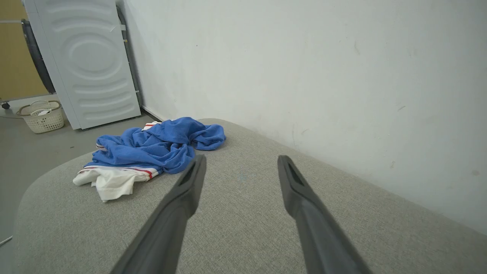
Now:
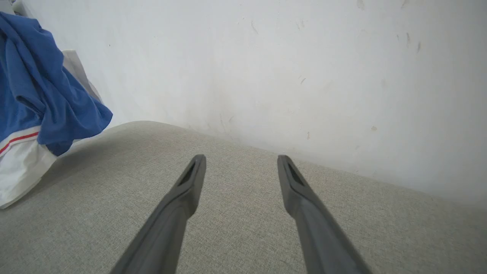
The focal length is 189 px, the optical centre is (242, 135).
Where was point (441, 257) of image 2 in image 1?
out of view
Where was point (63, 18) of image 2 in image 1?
[158, 17]
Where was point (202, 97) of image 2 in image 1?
[278, 106]
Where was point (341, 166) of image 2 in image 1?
[423, 204]
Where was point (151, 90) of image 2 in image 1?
[227, 92]
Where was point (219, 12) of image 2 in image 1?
[319, 29]
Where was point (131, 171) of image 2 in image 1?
[225, 168]
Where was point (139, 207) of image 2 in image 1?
[242, 204]
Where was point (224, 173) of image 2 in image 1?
[313, 189]
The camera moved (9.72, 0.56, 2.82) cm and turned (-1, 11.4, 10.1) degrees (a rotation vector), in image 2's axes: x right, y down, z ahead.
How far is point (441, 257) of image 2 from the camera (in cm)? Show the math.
Match in image 1: out of view, so can't triangulate
Estimated depth ~ 17.7 cm
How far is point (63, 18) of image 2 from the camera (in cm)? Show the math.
Match in image 1: (158, 17)
Lens distortion: too large to triangulate
Estimated depth ~ 83.0 cm
